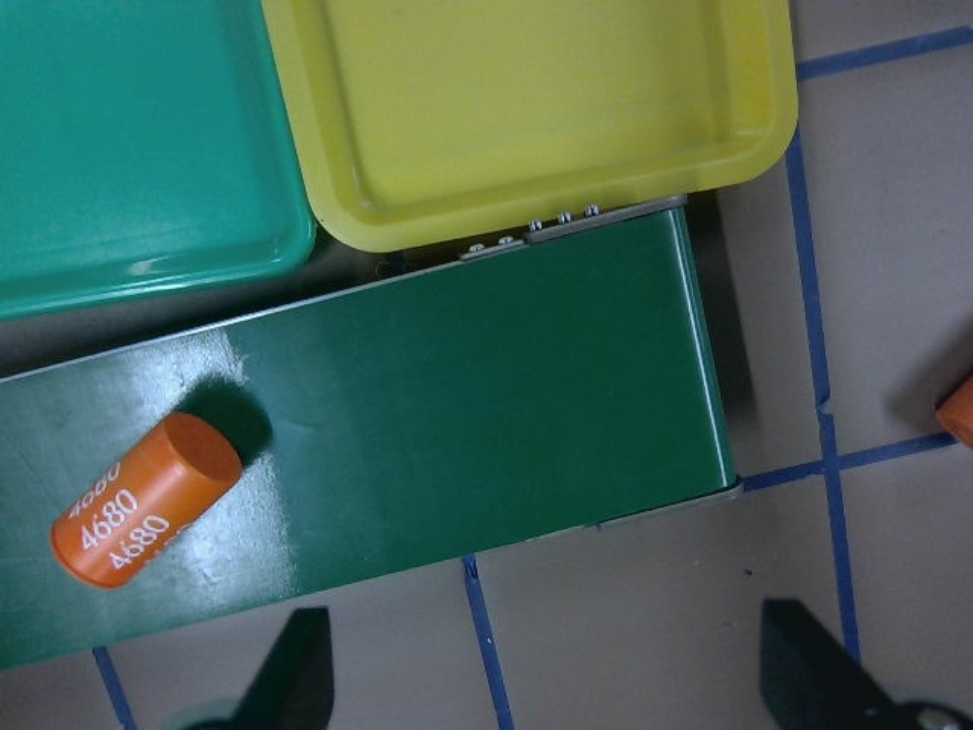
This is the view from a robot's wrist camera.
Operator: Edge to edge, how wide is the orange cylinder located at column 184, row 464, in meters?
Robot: Something like 0.044 m.
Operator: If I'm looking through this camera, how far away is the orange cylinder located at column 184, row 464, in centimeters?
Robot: Estimated at 33.1 cm.
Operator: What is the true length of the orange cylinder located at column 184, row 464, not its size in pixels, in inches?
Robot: It's about 3.8 in long.
